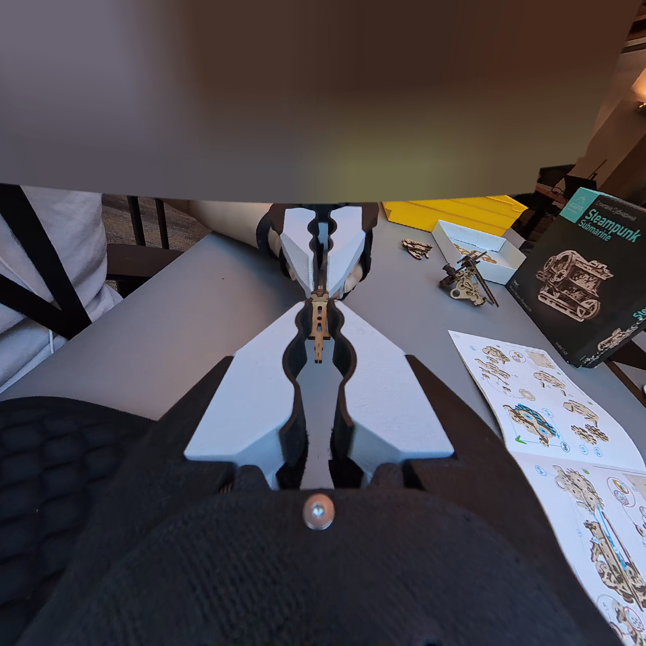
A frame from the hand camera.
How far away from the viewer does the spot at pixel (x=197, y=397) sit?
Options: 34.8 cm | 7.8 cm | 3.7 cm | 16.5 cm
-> 7.8 cm
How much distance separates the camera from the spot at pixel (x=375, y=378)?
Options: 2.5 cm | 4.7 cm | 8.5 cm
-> 8.5 cm
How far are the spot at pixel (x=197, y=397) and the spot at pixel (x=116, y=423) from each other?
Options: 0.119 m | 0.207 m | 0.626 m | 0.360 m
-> 0.119 m
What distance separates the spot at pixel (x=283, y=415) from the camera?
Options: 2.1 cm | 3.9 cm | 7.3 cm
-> 7.3 cm
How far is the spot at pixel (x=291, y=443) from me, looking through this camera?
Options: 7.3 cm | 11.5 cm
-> 7.3 cm
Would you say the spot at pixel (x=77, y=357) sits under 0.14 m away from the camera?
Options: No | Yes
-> No
